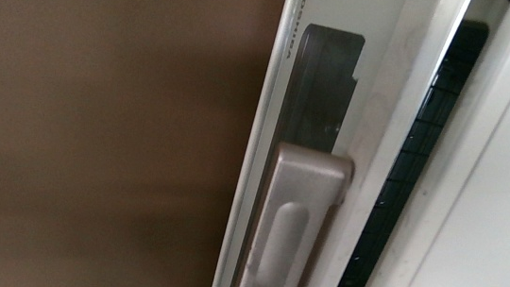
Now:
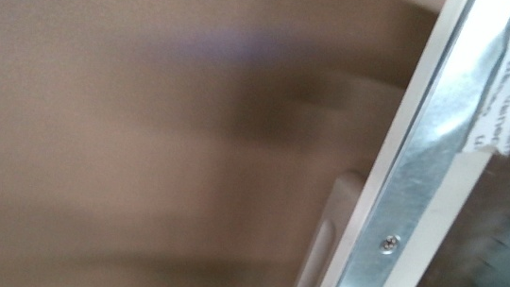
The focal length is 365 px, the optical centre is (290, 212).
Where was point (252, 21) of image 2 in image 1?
out of view
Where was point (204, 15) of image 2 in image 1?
out of view
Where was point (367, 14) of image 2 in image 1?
out of view
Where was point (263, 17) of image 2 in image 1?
out of view
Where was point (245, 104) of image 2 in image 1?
out of view
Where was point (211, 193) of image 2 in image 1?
out of view
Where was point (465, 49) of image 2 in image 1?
out of view
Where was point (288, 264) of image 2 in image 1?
[45, 132]
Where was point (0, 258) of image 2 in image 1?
out of view
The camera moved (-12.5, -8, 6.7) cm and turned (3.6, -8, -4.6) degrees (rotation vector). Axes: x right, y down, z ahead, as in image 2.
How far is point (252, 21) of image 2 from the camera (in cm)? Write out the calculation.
Same point in image 1: out of view, so can't triangulate
Depth by eye ≈ 14.0 cm
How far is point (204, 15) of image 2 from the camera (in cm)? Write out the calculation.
Same point in image 1: out of view, so can't triangulate
Depth by eye ≈ 13.5 cm
